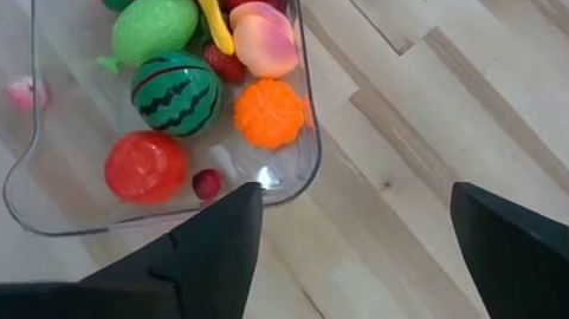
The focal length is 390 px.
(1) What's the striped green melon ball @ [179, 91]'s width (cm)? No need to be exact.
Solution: About 6 centimetres.
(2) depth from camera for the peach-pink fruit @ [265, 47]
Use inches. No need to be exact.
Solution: Approximately 11 inches.
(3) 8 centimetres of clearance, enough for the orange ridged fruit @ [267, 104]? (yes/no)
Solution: yes
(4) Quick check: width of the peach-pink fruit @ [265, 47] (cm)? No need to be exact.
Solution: Best guess: 5 centimetres.
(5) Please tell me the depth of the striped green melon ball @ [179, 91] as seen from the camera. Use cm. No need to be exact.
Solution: I'd estimate 25 centimetres.
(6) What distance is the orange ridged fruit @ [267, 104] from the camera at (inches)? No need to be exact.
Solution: Looks like 11 inches.
